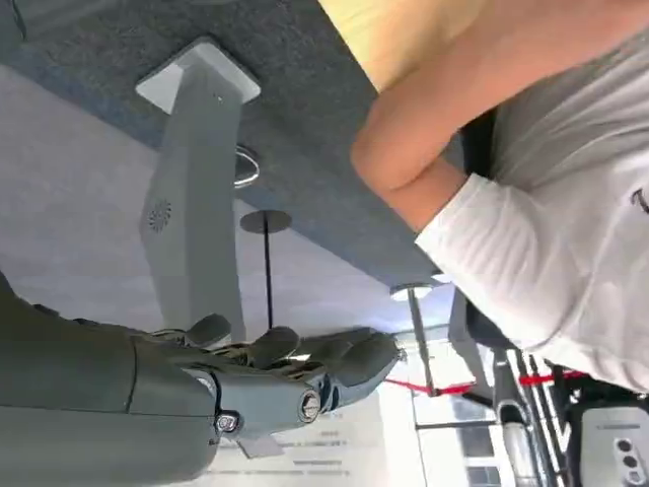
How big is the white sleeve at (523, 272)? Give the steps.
Real size ~ 19.4 cm
Edge pixels: (452, 199), (569, 320)
Size in pixels = sqrt((569 - 452)**2 + (320 - 199)**2) = 168 px
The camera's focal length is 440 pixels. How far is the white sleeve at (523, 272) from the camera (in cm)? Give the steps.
Distance from the camera = focal length * real size / size in pixels = 440 * 19.4 / 168 = 50.8 cm
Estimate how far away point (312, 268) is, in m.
3.181
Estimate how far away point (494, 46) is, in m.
0.353
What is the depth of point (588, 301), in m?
0.501
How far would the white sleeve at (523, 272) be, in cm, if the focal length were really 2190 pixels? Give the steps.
Distance from the camera = focal length * real size / size in pixels = 2190 * 19.4 / 168 = 252.9 cm
